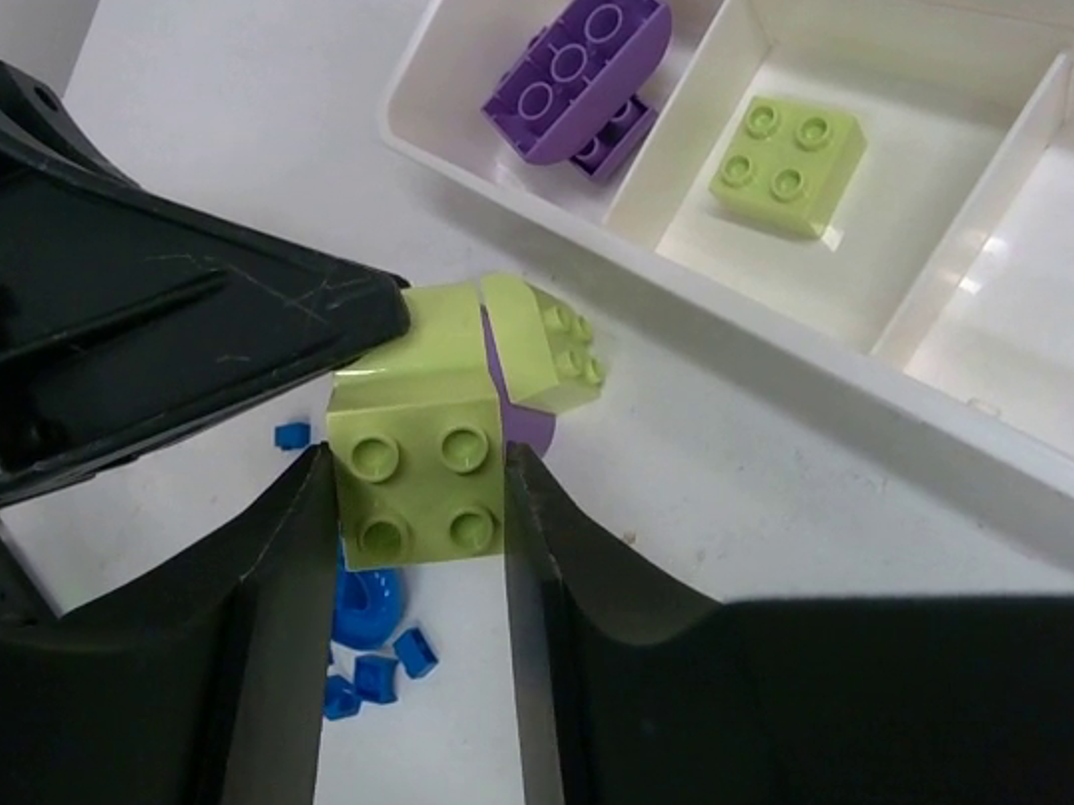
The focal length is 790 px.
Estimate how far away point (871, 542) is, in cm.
21.8
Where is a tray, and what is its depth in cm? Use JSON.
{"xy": [433, 76], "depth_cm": 28.4}
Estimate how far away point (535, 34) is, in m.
0.301
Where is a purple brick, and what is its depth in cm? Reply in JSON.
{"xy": [578, 52], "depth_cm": 25.7}
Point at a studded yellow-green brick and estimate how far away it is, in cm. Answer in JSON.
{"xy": [419, 485], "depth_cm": 14.4}
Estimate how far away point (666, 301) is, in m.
0.267
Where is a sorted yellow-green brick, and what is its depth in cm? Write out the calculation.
Location: (788, 164)
Endpoints: (761, 225), (815, 105)
Apparent span = sqrt((815 - 761)**2 + (225 - 105)**2) = 132 px
True span ~ 3.7 cm
Depth = focal length * true span / apparent span = 790 * 3.7 / 132 = 22.1 cm
